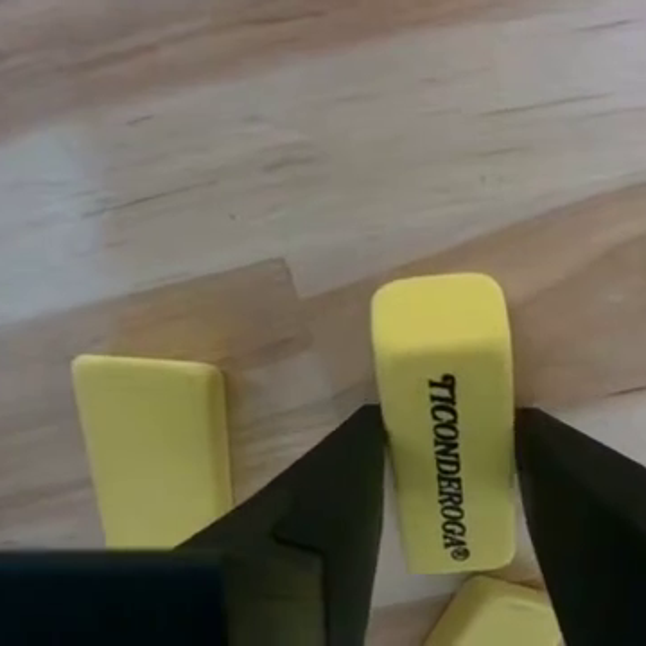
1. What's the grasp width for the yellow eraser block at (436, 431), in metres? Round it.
about 0.02 m
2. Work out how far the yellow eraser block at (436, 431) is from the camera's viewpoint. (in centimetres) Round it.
about 10 cm
